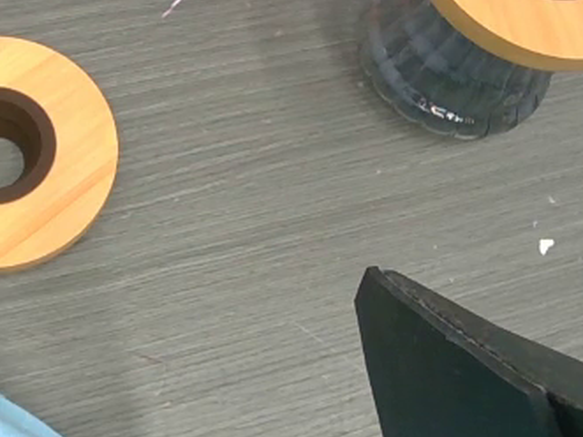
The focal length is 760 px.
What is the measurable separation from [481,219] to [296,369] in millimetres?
134

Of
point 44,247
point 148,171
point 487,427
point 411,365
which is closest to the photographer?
point 487,427

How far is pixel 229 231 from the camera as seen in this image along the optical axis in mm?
390

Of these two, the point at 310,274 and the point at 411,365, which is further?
the point at 310,274

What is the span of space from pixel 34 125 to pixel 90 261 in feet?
0.235

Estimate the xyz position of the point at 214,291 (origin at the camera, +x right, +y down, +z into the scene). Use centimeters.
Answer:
(-3.9, 3.6, 37.8)

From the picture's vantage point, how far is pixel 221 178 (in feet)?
1.304

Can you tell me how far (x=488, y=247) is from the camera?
0.431 m

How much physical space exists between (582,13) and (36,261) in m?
0.264

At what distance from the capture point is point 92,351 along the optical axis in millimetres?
350

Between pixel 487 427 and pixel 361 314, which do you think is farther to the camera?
pixel 361 314

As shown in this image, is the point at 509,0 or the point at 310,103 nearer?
the point at 509,0

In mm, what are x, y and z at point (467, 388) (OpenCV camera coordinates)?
(22, 22, 107)

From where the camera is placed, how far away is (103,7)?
0.409 meters

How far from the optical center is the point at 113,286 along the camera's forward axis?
0.363 m

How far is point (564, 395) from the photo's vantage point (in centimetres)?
9.1

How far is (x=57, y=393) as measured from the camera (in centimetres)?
34.0

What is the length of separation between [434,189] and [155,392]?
186 mm

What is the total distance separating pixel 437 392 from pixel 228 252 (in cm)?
27.4

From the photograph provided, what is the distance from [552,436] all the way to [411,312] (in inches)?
1.63

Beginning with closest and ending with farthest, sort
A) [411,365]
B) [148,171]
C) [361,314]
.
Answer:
1. [411,365]
2. [361,314]
3. [148,171]

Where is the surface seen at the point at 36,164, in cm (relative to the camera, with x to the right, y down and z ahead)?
(-12.0, -2.5, 34.3)

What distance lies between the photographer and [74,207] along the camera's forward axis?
0.343 metres
